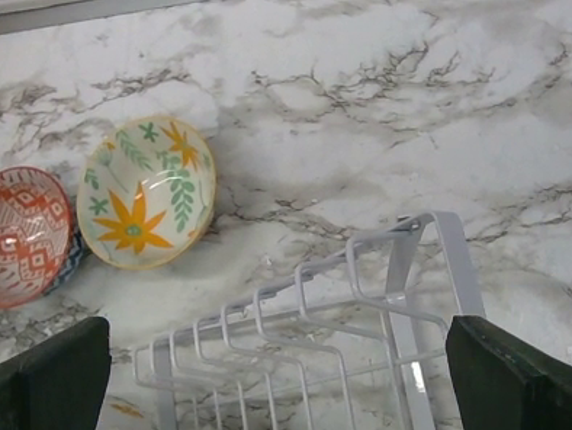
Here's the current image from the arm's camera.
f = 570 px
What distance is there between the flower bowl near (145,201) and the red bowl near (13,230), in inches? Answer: around 5.1 in
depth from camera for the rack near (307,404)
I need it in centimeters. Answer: around 42.0 cm
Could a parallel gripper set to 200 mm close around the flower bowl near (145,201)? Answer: yes
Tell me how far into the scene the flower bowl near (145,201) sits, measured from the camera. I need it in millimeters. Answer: around 485 mm
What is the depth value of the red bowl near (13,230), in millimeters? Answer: around 507 mm
